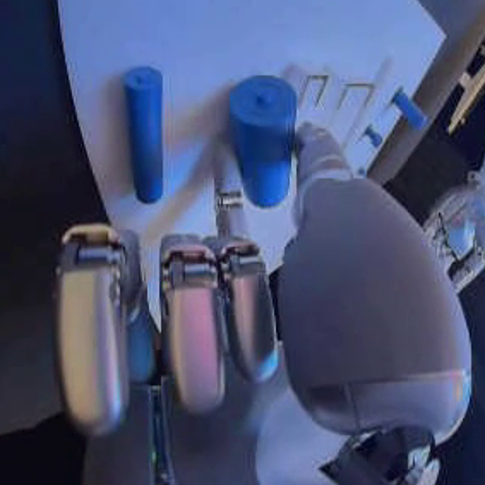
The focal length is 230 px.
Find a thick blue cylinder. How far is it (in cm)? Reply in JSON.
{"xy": [263, 136], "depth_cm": 10.3}
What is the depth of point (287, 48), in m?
0.11
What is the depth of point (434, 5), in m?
0.17
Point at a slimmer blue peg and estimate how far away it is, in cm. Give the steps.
Pixel: (146, 132)
Edge pixels: (142, 67), (145, 202)
Size in the image = √((145 - 142)² + (202 - 67)²) = 135 px
Physical size ≈ 4.8 cm
Depth = focal length · physical size / size in the image = 230 · 4.8 / 135 = 8.2 cm
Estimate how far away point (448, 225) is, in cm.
30.6
